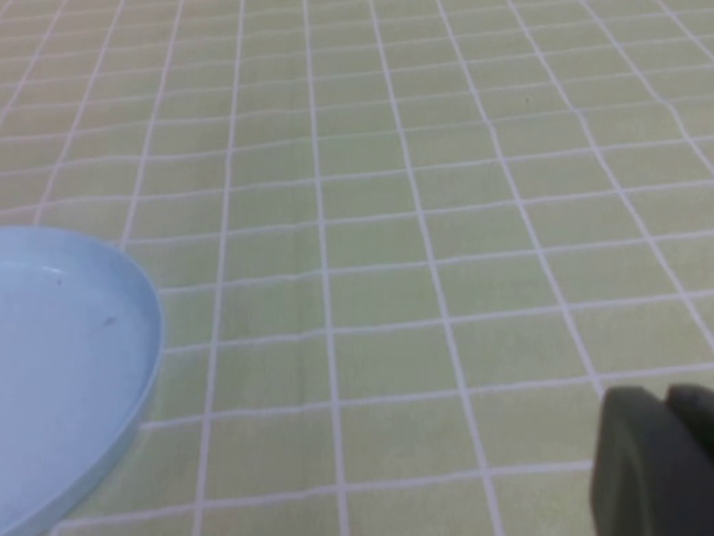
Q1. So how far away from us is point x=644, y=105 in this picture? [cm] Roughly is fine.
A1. 48 cm

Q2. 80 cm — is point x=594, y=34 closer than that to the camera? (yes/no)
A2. yes

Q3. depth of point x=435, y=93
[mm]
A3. 517 mm

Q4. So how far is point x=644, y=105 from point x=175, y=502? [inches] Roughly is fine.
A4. 14 in

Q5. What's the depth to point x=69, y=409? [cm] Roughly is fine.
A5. 33 cm

